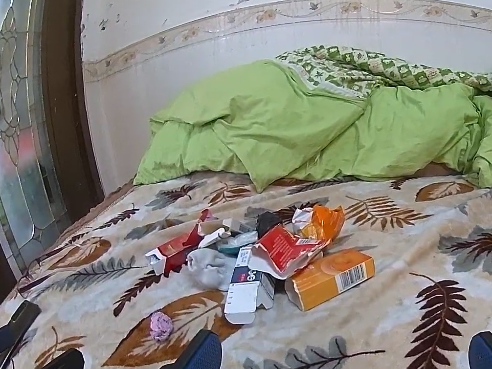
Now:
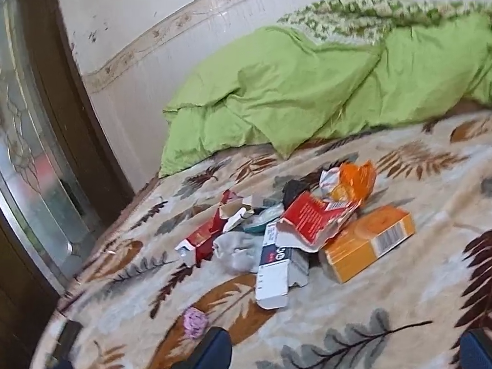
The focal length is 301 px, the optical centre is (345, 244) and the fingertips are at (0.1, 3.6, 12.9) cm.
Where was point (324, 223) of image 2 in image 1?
[295, 254]
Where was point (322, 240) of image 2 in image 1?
[291, 269]
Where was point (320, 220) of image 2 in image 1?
[290, 251]
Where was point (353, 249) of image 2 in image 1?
[318, 282]
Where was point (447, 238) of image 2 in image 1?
[402, 284]
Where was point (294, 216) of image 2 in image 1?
[268, 244]
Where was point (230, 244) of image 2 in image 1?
[204, 260]
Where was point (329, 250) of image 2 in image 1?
[296, 280]
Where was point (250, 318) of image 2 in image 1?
[215, 330]
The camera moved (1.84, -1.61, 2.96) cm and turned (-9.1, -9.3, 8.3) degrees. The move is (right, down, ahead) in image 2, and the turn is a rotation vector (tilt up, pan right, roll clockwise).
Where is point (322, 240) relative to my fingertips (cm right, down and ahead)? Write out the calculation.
In image 1: (291, 269)
Lens distortion: small
With the camera's turn undone = (291, 269) rotated by (9.1, 9.3, -8.3) degrees = (341, 225)
Parallax in x = 341 - 322 = 19 px
Pixels from centre = 341 - 345 = -4 px
Depth = (focal length · move right - pixels from centre · move ahead) / parallax = (301 · 1.84 - (-4) · 2.96) / 19 = (553.84 - (-11.84)) / 19 = 565.68 / 19 = 29.8 cm
Right of the camera = (x - centre x) · depth / focal length = (322 - 345) · 29.8 / 301 = -2.3 cm
Down from the camera = (y - centre y) · depth / focal length = (240 - 244) · 29.8 / 301 = -0.4 cm
From the fingertips = (right, down, depth) - fingertips = (-2.3, -0.4, 29.8) - (0.1, 3.6, 12.9) = (-2.4, -4.0, 16.9) cm
Between the fingers? no
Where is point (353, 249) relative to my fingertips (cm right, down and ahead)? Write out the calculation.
In image 1: (318, 282)
Lens distortion: small
With the camera's turn undone = (318, 282) rotated by (9.1, 9.3, -8.3) degrees = (369, 234)
Parallax in x = 369 - 353 = 16 px
Pixels from centre = 369 - 345 = 24 px
Depth = (focal length · move right - pixels from centre · move ahead) / parallax = (301 · 1.84 - 24 · 2.96) / 16 = (553.84 - 71.04) / 16 = 482.8 / 16 = 30.2 cm
Right of the camera = (x - centre x) · depth / focal length = (353 - 345) · 30.2 / 301 = 0.8 cm
Down from the camera = (y - centre y) · depth / focal length = (249 - 244) · 30.2 / 301 = 0.5 cm
From the fingertips = (right, down, depth) - fingertips = (0.8, 0.5, 30.2) - (0.1, 3.6, 12.9) = (0.7, -3.1, 17.3) cm
Between the fingers? no
